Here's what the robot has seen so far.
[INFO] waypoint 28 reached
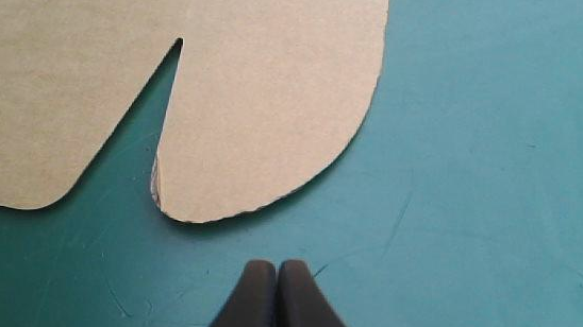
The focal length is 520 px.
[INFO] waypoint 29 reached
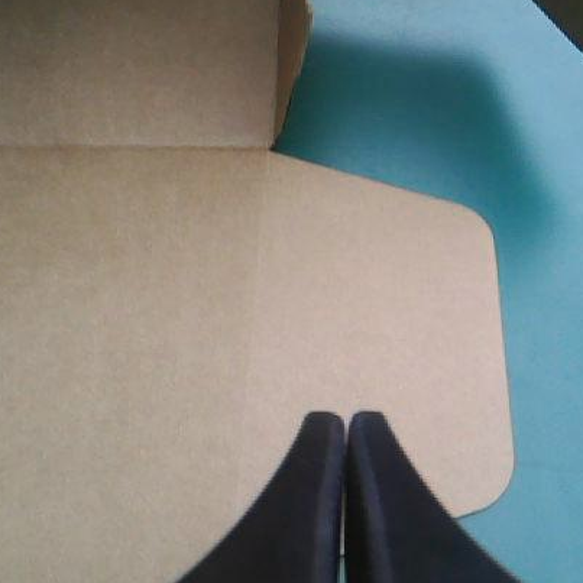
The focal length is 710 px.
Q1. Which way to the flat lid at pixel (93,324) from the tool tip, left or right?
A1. Left.

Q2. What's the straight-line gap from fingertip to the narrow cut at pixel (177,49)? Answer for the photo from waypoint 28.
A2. 16.8 cm.

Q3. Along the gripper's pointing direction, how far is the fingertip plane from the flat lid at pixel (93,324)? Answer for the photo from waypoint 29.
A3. 15.3 cm.

